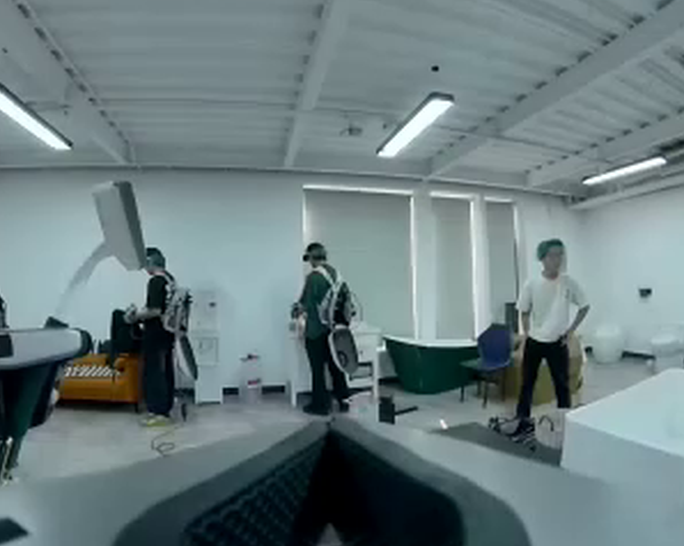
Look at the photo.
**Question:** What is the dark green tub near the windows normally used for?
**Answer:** It is normally used for taking a bath.

**Question:** How far is the point at [122, 221] from me, looking through this camera?
**Answer:** Roughly 24cm

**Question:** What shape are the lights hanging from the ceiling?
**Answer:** They are long, narrow rectangles.

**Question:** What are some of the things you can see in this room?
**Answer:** People, a bathtub, a chair, ceiling lights, window blinds

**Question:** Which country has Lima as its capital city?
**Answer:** Lima is the capital of Peru.

